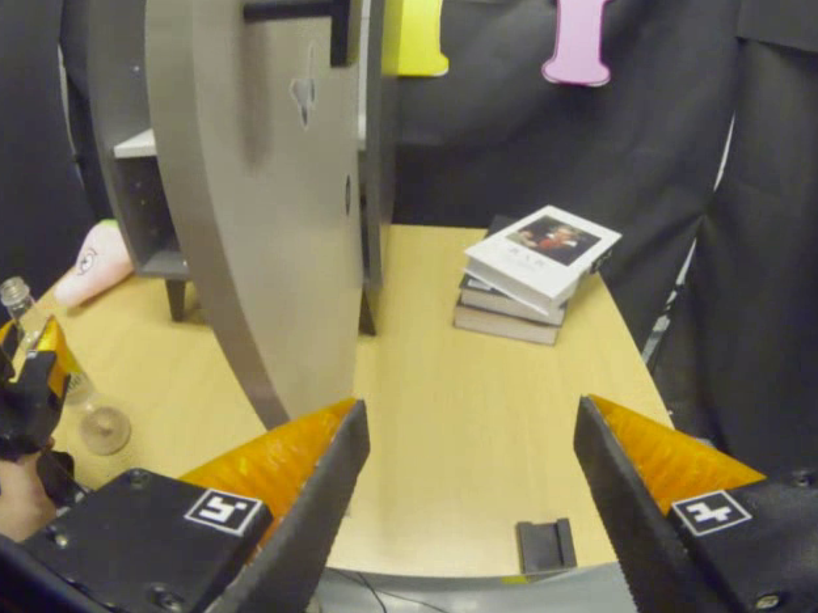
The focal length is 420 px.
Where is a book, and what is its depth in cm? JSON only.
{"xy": [473, 318], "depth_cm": 61.5}
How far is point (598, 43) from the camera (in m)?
0.76
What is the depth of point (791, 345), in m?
0.70
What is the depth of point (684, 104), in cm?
81.5
